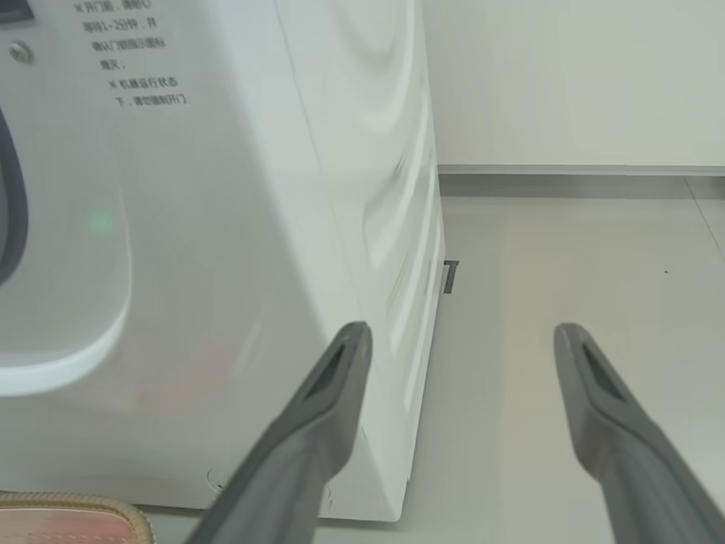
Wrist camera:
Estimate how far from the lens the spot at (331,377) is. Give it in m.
0.094 meters

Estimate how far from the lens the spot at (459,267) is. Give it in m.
0.819 meters

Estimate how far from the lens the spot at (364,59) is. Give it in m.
0.360 meters

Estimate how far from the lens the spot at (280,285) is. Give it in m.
0.261 meters

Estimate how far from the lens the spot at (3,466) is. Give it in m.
0.498 meters

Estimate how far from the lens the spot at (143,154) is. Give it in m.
0.224 meters

